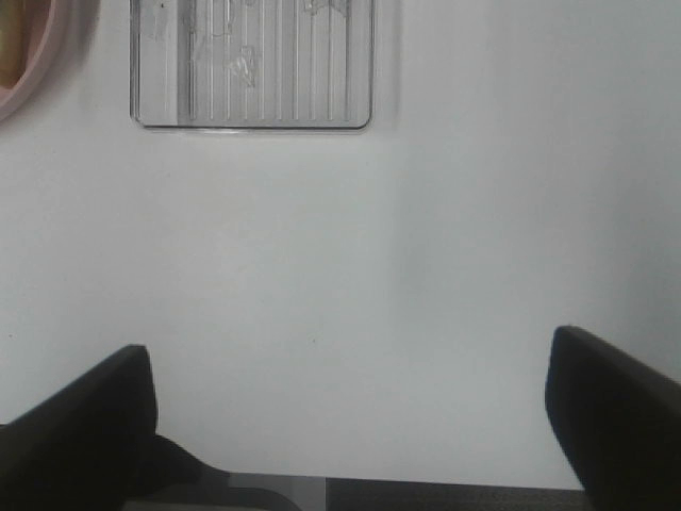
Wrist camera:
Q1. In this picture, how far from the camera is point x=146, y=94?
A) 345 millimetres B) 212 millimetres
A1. A)

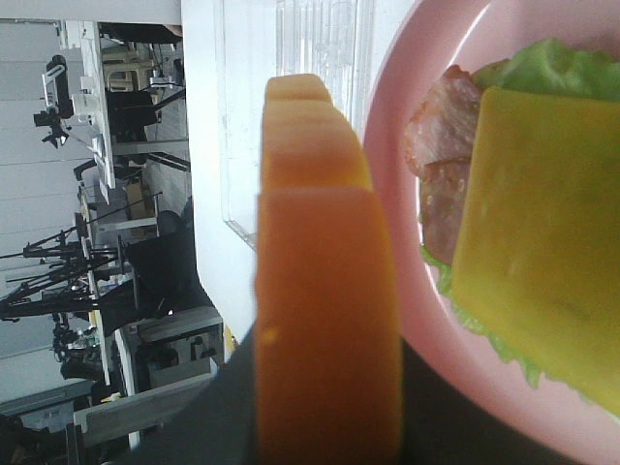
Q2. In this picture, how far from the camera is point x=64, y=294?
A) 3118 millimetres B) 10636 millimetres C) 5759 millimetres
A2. A)

